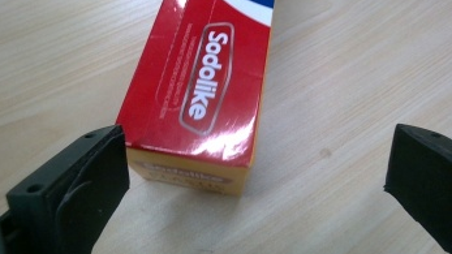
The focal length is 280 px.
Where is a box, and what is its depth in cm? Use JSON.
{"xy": [188, 117], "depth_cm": 10.9}
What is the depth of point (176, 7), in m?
0.131
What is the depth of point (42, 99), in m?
0.163
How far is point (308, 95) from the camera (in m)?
0.172
